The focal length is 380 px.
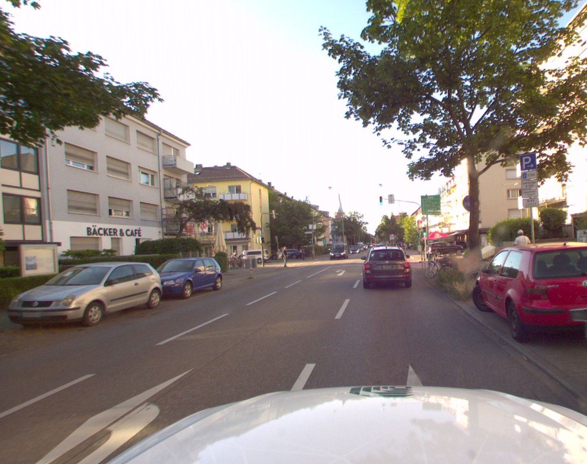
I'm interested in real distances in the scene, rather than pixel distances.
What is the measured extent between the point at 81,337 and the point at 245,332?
3847mm

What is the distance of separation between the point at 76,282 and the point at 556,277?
1072 cm

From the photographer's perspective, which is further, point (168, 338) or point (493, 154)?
point (493, 154)

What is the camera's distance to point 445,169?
11.1 metres

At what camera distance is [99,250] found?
28.6 m

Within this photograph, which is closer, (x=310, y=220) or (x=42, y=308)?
(x=42, y=308)

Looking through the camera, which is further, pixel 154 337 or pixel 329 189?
pixel 329 189

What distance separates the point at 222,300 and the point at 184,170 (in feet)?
86.6

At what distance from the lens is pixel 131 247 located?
31690 mm

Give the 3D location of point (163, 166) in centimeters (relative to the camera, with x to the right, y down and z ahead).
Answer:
(-1072, -553, 3638)

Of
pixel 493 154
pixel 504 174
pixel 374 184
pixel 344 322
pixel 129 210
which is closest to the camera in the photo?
pixel 344 322

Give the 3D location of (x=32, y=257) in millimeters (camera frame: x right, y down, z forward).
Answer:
(-8720, 929, 15490)

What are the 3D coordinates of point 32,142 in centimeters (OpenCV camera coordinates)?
(-500, -174, 894)

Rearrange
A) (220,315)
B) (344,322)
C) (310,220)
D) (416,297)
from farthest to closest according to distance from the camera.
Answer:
(310,220)
(416,297)
(220,315)
(344,322)

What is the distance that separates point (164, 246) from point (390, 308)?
20628 mm

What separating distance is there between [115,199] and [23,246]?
16114mm

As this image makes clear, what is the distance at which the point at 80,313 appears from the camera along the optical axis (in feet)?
33.0

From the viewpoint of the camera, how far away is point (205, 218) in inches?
1142

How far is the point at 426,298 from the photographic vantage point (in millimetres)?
9997

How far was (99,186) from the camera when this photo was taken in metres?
28.9

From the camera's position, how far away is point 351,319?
7.65m

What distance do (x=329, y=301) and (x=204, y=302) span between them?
472 cm

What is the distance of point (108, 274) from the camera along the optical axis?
11088 mm
